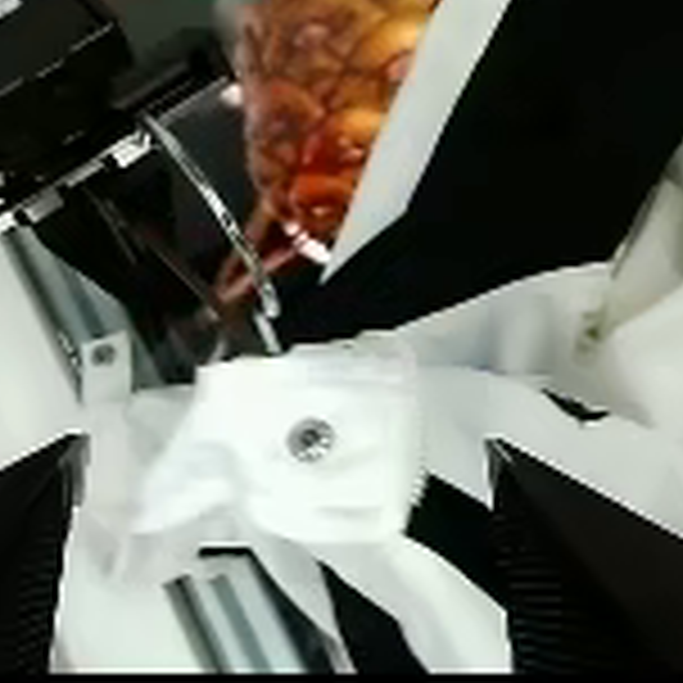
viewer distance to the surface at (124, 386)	0.56m
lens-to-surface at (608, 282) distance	0.45m
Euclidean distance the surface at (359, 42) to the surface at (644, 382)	0.27m
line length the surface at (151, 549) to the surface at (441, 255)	0.21m
